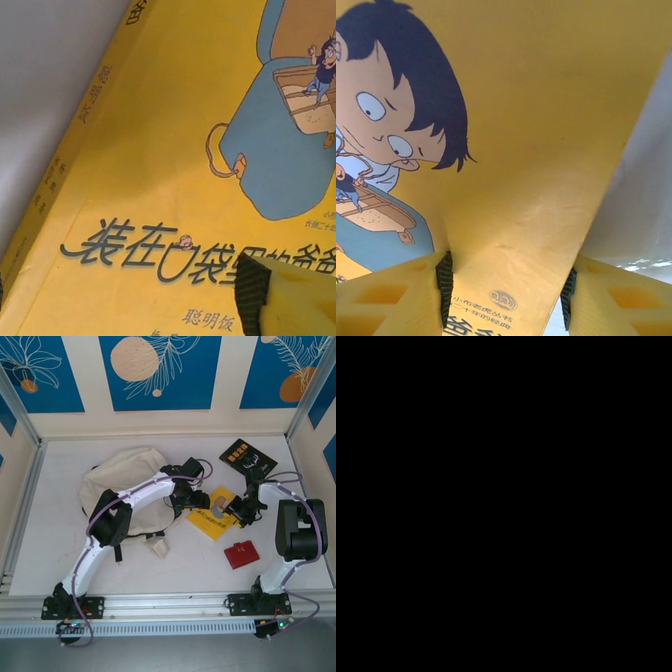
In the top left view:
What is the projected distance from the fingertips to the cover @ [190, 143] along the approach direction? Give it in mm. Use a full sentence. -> The axial distance from the jaws to the cover @ [190, 143] is 33 mm.
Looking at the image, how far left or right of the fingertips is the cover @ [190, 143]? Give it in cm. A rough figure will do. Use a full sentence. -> With respect to the gripper tips, the lateral displacement of the cover @ [190, 143] is 2 cm to the right.
